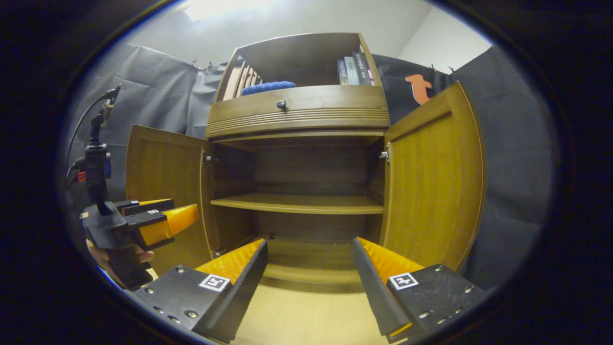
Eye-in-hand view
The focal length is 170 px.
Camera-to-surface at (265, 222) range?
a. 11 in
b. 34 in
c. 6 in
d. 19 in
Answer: d
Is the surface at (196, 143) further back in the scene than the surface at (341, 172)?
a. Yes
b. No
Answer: b
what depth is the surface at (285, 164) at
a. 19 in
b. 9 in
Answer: a
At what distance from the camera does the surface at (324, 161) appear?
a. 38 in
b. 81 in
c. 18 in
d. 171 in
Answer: c
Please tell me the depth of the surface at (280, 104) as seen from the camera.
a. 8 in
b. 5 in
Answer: a
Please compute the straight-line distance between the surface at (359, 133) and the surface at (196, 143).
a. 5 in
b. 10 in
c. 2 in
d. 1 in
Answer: b
